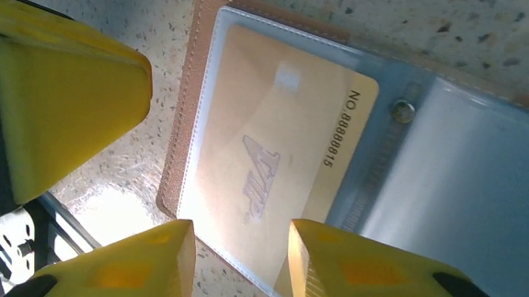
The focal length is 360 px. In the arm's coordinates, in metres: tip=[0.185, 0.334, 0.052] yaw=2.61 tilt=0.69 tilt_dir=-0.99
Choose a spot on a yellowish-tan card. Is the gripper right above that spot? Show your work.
Yellowish-tan card: pixel (288, 114)
Where the gripper would land: (296, 197)
Gap right in the image ≈ -0.003 m
Gap up in the image ≈ 0.027 m
Image right, in the arm's axes = (cos(yaw), sin(yaw)) = (cos(2.61), sin(2.61)) = (-0.862, 0.507)
Image up, in the arm's axes = (-sin(yaw), cos(yaw)) = (-0.507, -0.862)
Move = gap right * image right + gap up * image up = -0.003 * (-0.862, 0.507) + 0.027 * (-0.507, -0.862) = (-0.011, -0.025) m
Goal = tip + move = (0.185, 0.334) + (-0.011, -0.025) = (0.174, 0.309) m
Length of the move = sqrt((-0.011)^2 + (-0.025)^2) = 0.027 m
Lined up (within 0.02 m)? 0.027 >= 0.02, so no
